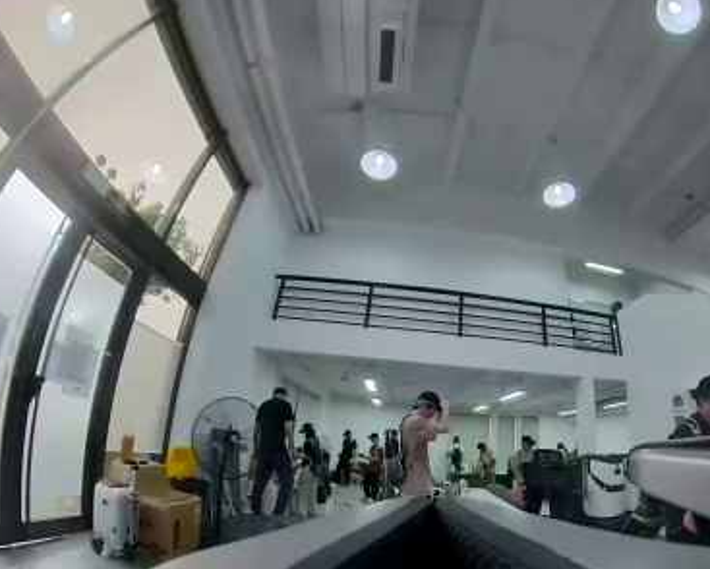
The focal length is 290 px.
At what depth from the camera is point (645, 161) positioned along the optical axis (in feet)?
12.728

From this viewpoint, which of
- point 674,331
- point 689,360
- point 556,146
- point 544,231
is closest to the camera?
point 689,360

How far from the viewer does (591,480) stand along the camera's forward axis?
243.2 cm

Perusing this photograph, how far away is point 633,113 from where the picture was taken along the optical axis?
3333mm

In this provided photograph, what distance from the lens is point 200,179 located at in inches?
144.19

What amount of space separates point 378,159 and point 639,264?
5.921 meters

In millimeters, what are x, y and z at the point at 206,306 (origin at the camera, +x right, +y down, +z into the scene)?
(-1896, 220, 3728)

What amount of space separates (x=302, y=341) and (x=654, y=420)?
5.586m

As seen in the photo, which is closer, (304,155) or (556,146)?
(556,146)

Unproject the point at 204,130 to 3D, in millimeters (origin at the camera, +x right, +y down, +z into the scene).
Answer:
(-1912, -1946, 3589)

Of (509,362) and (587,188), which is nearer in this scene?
(509,362)

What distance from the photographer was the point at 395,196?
585.5 cm

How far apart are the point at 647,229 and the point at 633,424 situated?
16.672ft

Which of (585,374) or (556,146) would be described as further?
(556,146)

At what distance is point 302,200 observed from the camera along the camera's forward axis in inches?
203.50

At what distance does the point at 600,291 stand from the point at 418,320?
16.519ft

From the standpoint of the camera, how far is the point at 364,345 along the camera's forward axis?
4.462 metres

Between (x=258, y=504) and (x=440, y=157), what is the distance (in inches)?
250.79

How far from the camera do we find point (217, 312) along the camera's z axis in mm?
3672

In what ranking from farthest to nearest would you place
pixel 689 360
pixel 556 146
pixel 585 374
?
1. pixel 556 146
2. pixel 585 374
3. pixel 689 360

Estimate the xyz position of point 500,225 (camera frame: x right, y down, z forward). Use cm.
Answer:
(275.5, -126.7, 535.0)

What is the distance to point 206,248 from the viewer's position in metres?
3.967

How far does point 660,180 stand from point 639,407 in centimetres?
462.0
